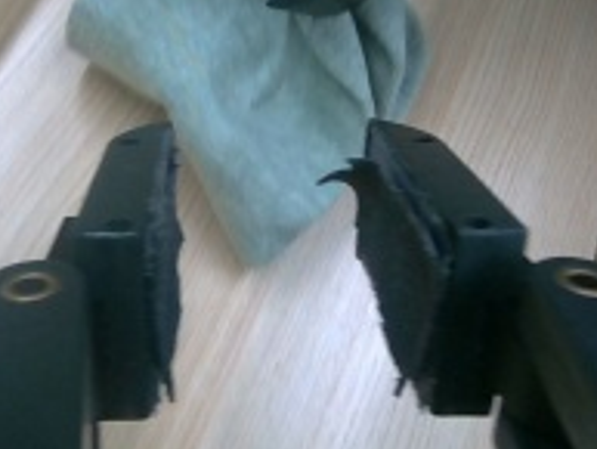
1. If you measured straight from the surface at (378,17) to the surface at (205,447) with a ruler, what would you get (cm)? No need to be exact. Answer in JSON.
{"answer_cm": 11}
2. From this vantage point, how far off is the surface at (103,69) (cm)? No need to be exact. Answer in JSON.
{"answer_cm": 18}
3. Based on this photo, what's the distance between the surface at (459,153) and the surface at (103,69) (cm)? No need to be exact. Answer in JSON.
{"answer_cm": 11}
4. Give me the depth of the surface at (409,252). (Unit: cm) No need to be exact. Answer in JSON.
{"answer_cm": 9}
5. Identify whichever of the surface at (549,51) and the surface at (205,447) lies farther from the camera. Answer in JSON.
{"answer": "surface at (549,51)"}
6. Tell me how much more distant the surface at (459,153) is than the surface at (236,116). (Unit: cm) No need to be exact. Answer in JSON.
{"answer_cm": 4}
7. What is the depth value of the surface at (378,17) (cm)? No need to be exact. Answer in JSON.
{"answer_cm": 17}
